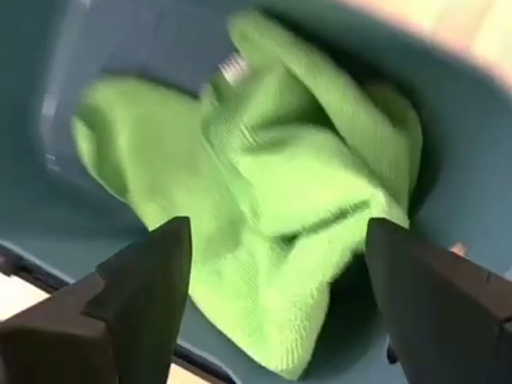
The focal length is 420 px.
Input: Determine whether the green towel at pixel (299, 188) is within 4 cm of the end-effector fingertips. (Y/N)
Output: N
